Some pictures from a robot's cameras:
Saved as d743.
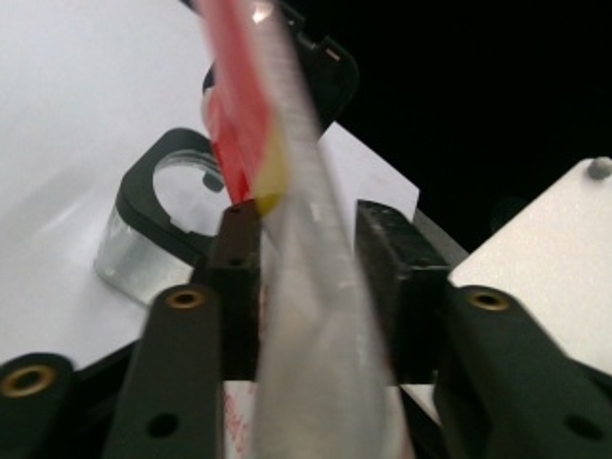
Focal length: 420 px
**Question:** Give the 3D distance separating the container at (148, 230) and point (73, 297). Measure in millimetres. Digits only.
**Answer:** 78

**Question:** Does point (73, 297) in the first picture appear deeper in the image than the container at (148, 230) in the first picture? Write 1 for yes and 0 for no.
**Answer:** 1

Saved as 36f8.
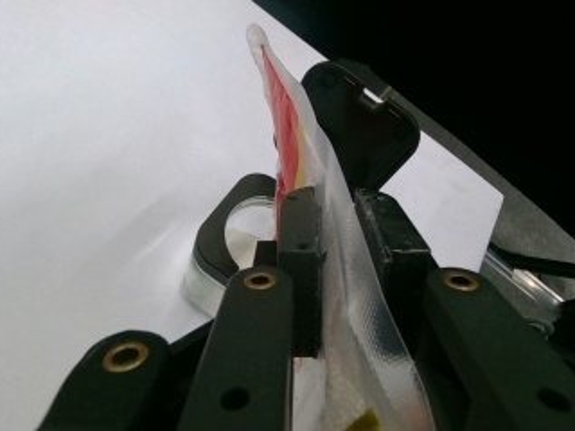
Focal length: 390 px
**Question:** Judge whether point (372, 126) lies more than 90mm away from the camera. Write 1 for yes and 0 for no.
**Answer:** 1

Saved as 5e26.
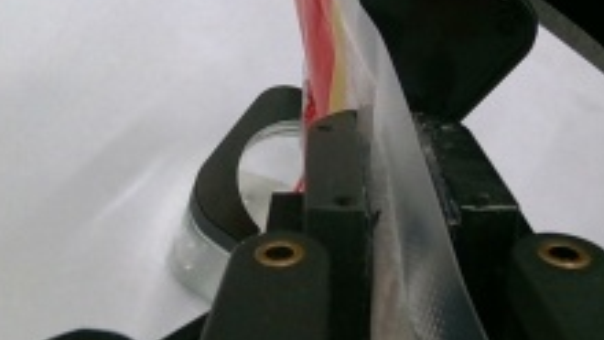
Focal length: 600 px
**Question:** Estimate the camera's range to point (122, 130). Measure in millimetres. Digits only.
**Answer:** 306

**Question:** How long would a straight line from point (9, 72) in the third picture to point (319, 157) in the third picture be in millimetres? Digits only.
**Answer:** 257

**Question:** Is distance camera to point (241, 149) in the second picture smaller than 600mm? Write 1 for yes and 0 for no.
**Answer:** 1

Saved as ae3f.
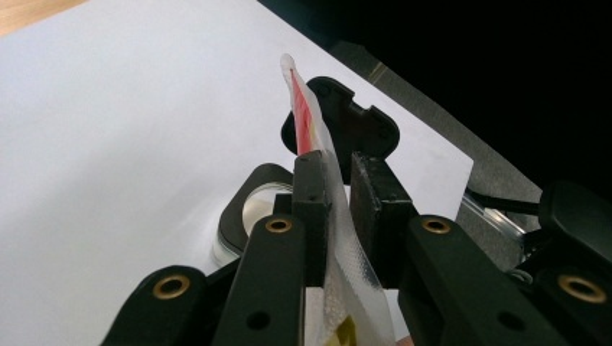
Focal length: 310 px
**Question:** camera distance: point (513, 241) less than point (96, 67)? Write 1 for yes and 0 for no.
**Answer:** 0

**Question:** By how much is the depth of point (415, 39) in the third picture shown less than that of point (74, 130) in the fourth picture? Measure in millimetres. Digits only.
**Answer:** 68

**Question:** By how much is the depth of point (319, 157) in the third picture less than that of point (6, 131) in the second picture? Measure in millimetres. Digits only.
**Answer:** 195

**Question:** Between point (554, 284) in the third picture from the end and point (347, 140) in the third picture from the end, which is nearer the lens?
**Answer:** point (347, 140) in the third picture from the end

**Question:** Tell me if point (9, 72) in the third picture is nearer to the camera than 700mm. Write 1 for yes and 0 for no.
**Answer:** 1

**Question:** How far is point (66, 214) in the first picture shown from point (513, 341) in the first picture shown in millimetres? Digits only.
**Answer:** 264

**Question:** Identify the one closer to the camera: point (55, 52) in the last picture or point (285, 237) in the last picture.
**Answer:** point (285, 237) in the last picture

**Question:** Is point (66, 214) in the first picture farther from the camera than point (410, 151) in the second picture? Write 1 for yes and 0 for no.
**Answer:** 1

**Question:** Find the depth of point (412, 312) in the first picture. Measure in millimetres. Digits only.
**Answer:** 82

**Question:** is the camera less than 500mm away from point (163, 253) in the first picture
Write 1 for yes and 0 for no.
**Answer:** 1

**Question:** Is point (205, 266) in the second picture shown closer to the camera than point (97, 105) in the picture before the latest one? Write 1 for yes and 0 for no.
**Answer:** 1

